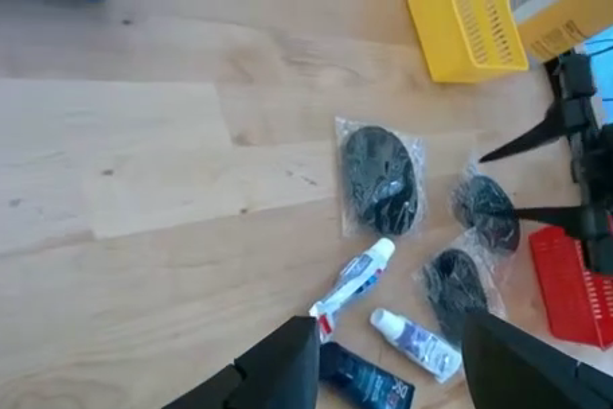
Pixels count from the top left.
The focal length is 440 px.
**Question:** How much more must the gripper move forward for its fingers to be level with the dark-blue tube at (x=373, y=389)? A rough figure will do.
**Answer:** 16 centimetres

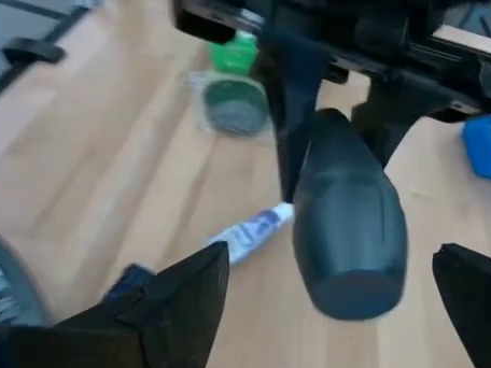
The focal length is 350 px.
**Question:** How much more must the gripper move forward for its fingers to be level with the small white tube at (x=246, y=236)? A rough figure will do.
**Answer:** 19 centimetres

